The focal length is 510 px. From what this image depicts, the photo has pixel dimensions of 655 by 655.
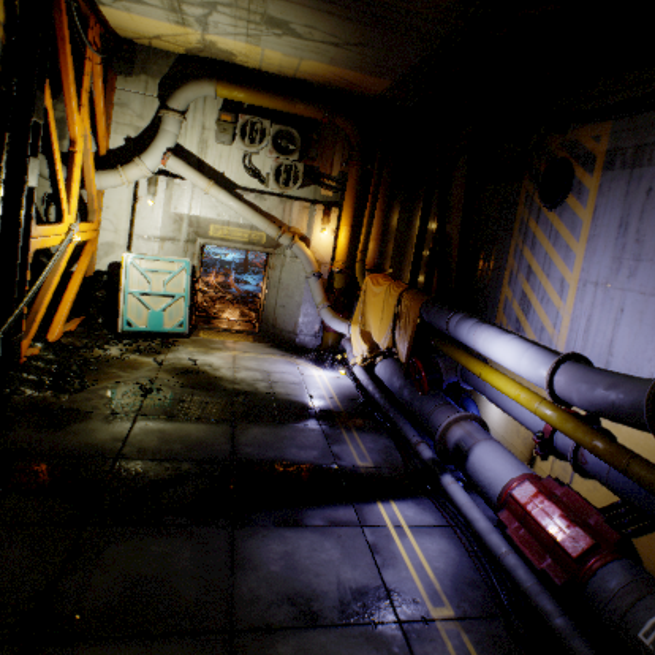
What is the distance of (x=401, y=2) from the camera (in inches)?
300

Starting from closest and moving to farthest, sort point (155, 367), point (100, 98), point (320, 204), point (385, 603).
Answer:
1. point (385, 603)
2. point (155, 367)
3. point (100, 98)
4. point (320, 204)

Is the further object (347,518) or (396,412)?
(396,412)

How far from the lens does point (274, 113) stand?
13435 millimetres

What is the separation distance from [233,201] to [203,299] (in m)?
6.04

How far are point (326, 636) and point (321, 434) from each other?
4.30 metres

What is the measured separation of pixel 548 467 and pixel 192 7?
405 inches

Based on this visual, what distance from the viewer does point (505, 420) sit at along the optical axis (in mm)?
8672

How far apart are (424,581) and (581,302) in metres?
4.29

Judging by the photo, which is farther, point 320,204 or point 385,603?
point 320,204

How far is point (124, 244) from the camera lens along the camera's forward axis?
13578mm

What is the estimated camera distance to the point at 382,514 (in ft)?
21.5

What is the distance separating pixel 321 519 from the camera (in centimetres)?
630

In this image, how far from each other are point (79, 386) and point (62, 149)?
6809 mm

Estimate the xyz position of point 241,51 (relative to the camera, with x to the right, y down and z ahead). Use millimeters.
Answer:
(-1996, -6471, 11606)

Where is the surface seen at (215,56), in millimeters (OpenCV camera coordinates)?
(-2736, -6737, 12353)

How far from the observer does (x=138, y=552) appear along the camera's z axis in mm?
5352

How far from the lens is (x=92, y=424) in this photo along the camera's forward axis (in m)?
8.00

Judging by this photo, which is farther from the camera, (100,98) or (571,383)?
(100,98)

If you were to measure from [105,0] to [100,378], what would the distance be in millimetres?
7462

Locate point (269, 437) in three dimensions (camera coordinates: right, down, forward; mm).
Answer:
(-895, 1735, 8391)

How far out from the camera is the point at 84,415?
8.29m

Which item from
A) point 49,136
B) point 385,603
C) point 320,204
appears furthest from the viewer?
point 320,204
